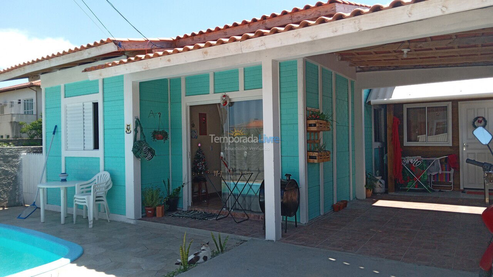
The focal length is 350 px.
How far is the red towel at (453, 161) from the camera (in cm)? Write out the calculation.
Opposite edges: (454, 154), (454, 169)
Actual span ~ 37.3 cm
Apparent span = 169 - 154 = 15 px
Depth = focal length * actual span / apparent span = 350 * 37.3 / 15 = 870.3 cm
